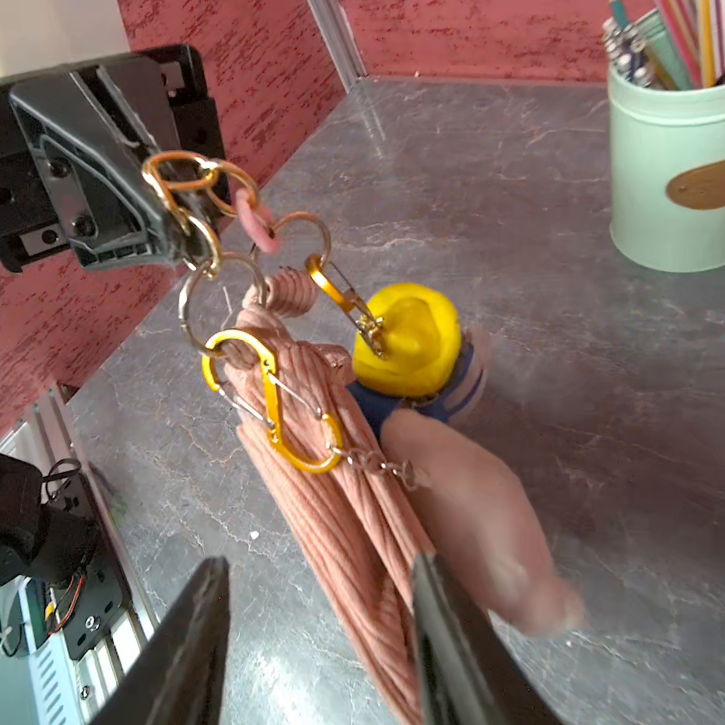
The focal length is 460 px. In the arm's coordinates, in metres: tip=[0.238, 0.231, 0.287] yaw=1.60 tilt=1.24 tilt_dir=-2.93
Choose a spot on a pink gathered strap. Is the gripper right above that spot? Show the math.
Pink gathered strap: pixel (347, 510)
Spot straight below the gripper: (521, 703)
Error right in the picture ≈ -0.012 m
Error up in the picture ≈ 0.031 m
Picture right, in the arm's axes = (cos(yaw), sin(yaw)) = (cos(1.60), sin(1.60)) = (-0.029, 1.000)
Picture up, in the arm's axes = (-sin(yaw), cos(yaw)) = (-1.000, -0.029)
Move = error right × picture right + error up × picture up = -0.012 × (-0.029, 1.000) + 0.031 × (-1.000, -0.029) = (-0.031, -0.013) m
New position = tip + move = (0.238, 0.231) + (-0.031, -0.013) = (0.207, 0.218) m
Distance to move = √((-0.031)² + (-0.013)²) = 0.034 m
Lined up (within 0.02 m)? 0.034 ≥ 0.02, so no
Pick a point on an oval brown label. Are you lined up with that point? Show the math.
Oval brown label: pixel (710, 187)
Spot straight below the gripper: (521, 703)
Error right in the picture ≈ 0.204 m
Error up in the picture ≈ 0.244 m
Picture right, in the arm's axes = (cos(yaw), sin(yaw)) = (cos(1.60), sin(1.60)) = (-0.029, 1.000)
Picture up, in the arm's axes = (-sin(yaw), cos(yaw)) = (-1.000, -0.029)
Move = error right × picture right + error up × picture up = 0.204 × (-0.029, 1.000) + 0.244 × (-1.000, -0.029) = (-0.250, 0.197) m
New position = tip + move = (0.238, 0.231) + (-0.250, 0.197) = (-0.012, 0.428) m
Distance to move = √((-0.250)² + 0.197²) = 0.318 m
Lined up (within 0.02 m)? 0.318 ≥ 0.02, so no
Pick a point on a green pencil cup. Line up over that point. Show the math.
Green pencil cup: pixel (700, 145)
Spot straight below the gripper: (521, 703)
Error right in the picture ≈ 0.197 m
Error up in the picture ≈ 0.247 m
Picture right, in the arm's axes = (cos(yaw), sin(yaw)) = (cos(1.60), sin(1.60)) = (-0.029, 1.000)
Picture up, in the arm's axes = (-sin(yaw), cos(yaw)) = (-1.000, -0.029)
Move = error right × picture right + error up × picture up = 0.197 × (-0.029, 1.000) + 0.247 × (-1.000, -0.029) = (-0.253, 0.190) m
New position = tip + move = (0.238, 0.231) + (-0.253, 0.190) = (-0.015, 0.421) m
Distance to move = √((-0.253)² + 0.190²) = 0.316 m
Lined up to begin with (within 0.02 m)? 0.316 ≥ 0.02, so no
